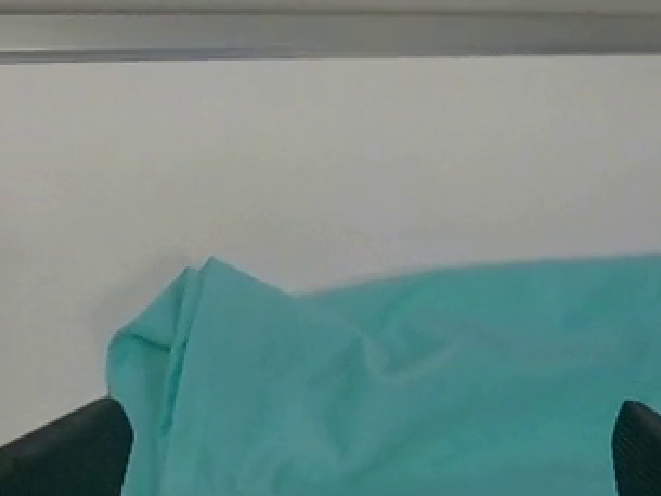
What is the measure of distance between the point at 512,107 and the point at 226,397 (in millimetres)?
225

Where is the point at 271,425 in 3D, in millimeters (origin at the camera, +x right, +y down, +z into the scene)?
(-23, 72, 345)

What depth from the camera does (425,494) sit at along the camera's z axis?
0.350 m

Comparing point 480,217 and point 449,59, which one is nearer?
point 480,217

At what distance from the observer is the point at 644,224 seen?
44.2 centimetres

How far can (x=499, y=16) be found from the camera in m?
0.495

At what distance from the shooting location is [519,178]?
0.437m

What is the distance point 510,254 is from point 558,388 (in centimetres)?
7.1

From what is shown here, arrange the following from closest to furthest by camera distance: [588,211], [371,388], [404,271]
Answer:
[371,388] → [404,271] → [588,211]

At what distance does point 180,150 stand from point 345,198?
0.079 metres

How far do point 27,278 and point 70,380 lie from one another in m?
0.048

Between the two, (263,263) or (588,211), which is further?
(588,211)

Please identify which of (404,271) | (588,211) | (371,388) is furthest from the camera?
(588,211)

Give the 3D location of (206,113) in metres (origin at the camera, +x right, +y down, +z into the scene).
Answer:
(-0.057, -0.063, 0.414)

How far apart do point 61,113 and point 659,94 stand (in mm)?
324

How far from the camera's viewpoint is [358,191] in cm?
41.3

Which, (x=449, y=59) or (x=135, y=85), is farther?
(x=449, y=59)

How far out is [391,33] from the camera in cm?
46.8

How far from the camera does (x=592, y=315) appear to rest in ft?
1.328

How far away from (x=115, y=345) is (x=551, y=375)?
0.634 feet

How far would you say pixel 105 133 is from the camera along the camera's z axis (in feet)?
1.306

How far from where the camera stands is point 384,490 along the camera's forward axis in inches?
13.66

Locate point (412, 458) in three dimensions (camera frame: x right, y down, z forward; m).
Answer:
(0.035, 0.089, 0.355)
